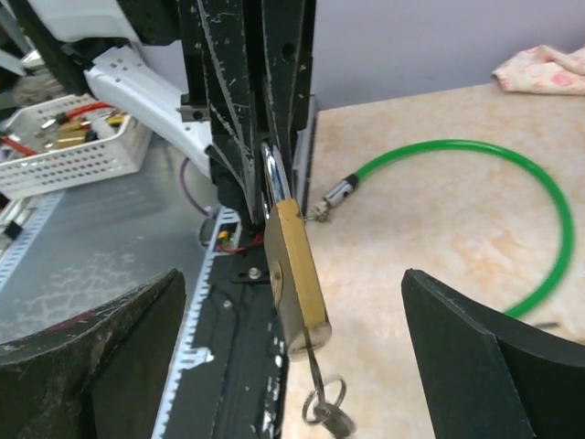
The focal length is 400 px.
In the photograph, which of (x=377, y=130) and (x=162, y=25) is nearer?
(x=162, y=25)

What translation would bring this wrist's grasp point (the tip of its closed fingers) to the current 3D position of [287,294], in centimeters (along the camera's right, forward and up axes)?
(-0.4, 0.2, -0.7)

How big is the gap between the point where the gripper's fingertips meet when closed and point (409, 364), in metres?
0.288

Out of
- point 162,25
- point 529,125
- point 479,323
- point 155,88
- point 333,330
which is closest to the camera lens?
point 479,323

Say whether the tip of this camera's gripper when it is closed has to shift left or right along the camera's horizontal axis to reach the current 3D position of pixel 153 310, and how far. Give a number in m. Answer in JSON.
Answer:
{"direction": "left", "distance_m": 0.042}

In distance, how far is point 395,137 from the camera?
2.004 feet

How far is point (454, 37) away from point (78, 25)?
1.777ft

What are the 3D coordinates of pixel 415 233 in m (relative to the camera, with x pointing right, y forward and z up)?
(0.152, 0.482, -0.018)

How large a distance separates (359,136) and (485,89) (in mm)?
219

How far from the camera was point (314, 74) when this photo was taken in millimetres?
714

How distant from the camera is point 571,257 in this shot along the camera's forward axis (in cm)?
40.6

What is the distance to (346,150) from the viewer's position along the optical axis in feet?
2.043

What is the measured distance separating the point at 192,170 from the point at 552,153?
0.546 metres

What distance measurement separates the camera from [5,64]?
2.562 m

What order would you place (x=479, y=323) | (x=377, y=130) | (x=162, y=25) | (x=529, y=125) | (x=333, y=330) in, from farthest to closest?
(x=377, y=130) > (x=529, y=125) > (x=333, y=330) > (x=162, y=25) > (x=479, y=323)

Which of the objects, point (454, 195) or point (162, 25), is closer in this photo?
point (162, 25)

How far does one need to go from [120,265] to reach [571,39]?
0.781m

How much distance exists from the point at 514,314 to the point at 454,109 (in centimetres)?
35.7

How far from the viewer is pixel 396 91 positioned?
71.5cm

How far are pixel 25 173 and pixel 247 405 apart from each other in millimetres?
597

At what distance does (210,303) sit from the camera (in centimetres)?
49.1

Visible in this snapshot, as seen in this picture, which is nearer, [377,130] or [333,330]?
[333,330]

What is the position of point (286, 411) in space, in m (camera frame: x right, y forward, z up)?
(-0.006, 0.388, -0.189)

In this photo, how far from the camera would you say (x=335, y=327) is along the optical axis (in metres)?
0.431

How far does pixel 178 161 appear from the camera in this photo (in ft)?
2.361

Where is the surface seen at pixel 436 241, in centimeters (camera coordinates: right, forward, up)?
(17.2, 46.6, -2.7)

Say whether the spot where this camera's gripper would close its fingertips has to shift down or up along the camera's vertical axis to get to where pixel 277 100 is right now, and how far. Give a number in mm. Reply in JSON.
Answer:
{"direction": "up", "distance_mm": 79}
